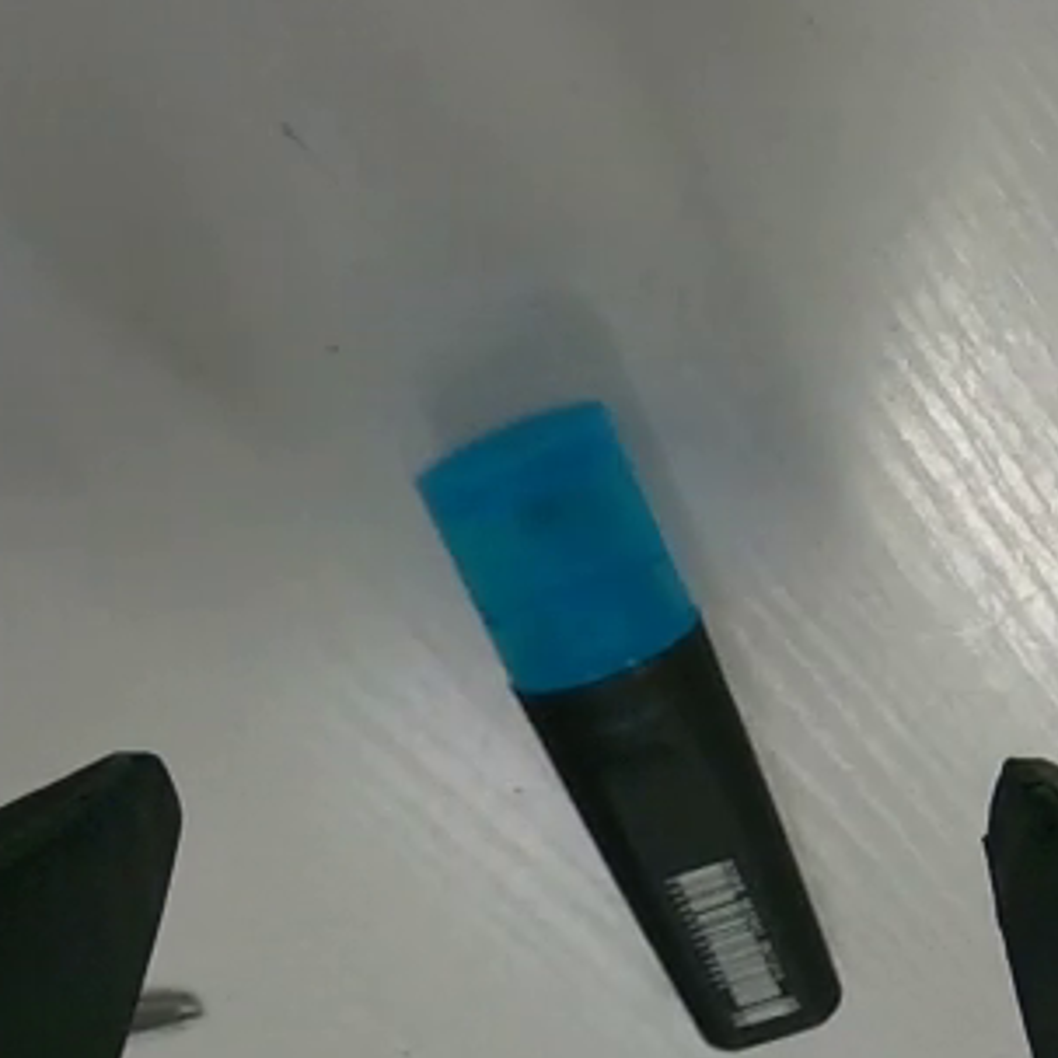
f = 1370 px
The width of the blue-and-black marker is 2.5cm.
